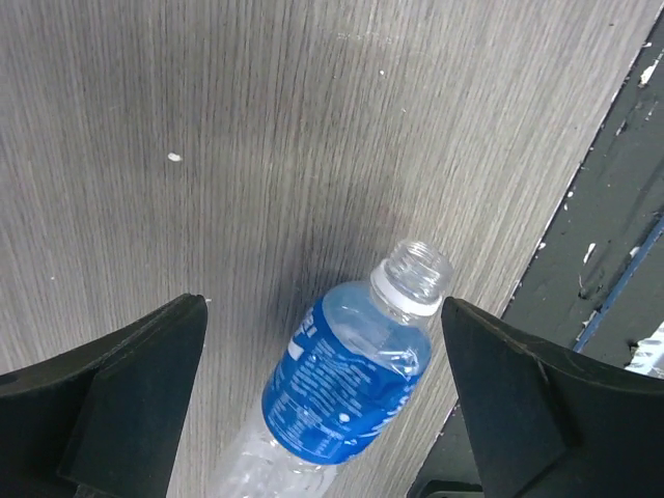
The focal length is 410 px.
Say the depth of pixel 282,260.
8.4 inches

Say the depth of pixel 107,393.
3.2 inches

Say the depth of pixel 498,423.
4.0 inches

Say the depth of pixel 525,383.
3.4 inches

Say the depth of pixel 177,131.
6.8 inches

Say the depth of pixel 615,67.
6.9 inches

